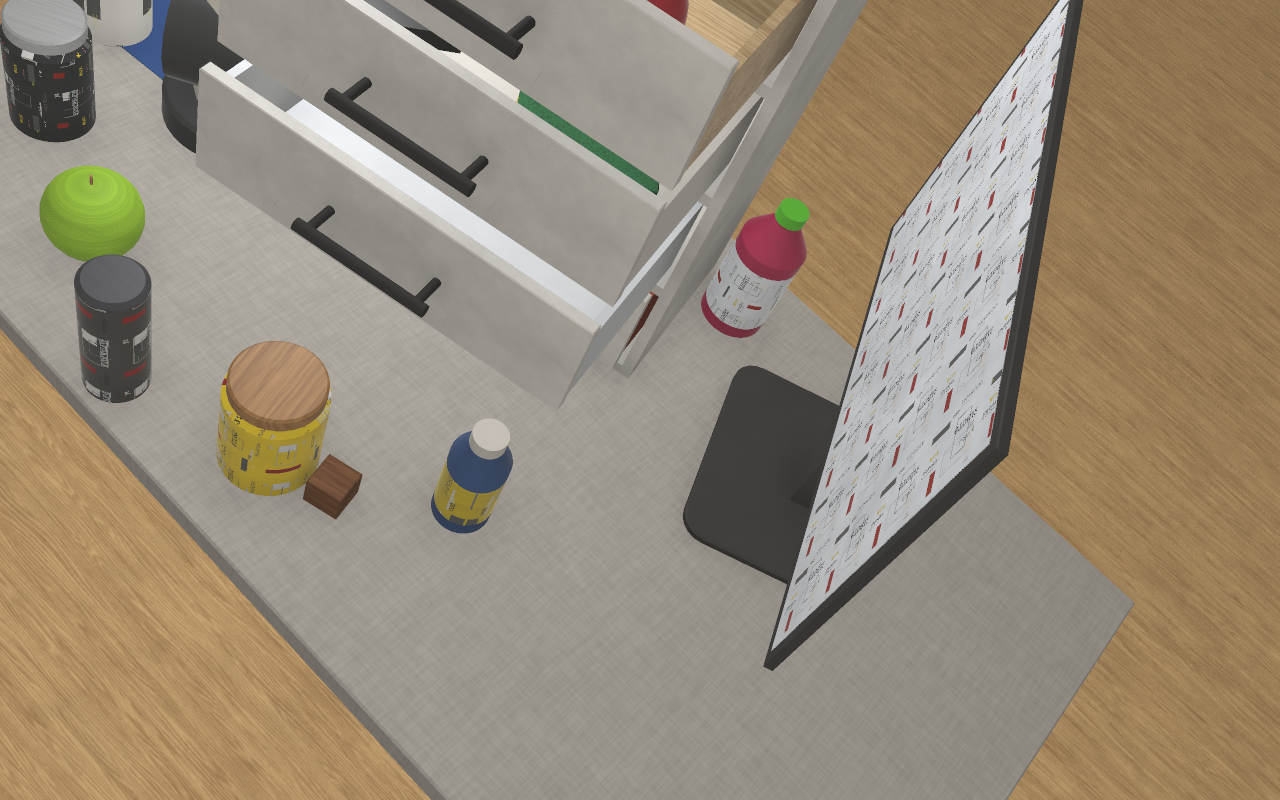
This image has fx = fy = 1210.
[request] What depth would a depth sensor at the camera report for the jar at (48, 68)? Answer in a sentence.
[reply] The range from the camera to the jar at (48, 68) is 104 cm.
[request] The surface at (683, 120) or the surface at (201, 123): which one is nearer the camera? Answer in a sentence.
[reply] Of the surface at (683, 120) and the surface at (201, 123), nearest the camera position is the surface at (683, 120).
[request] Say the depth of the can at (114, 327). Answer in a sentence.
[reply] The range from the camera to the can at (114, 327) is 91 cm.
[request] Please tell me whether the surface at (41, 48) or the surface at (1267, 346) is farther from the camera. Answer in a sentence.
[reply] Comparing how far the surface at (41, 48) and the surface at (1267, 346) are from the camera, the farther is the surface at (1267, 346).
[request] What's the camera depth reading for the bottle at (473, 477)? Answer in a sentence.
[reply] The distance from the camera to the bottle at (473, 477) comes out to 96 cm.
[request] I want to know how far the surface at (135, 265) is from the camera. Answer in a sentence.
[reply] From where the picture was taken, the surface at (135, 265) is about 91 cm away.
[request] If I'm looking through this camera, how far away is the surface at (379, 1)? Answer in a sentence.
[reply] The distance from the camera to the surface at (379, 1) is 95 cm.
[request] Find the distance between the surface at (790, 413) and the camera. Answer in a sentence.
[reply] Measured from the camera, the surface at (790, 413) is 121 cm away.
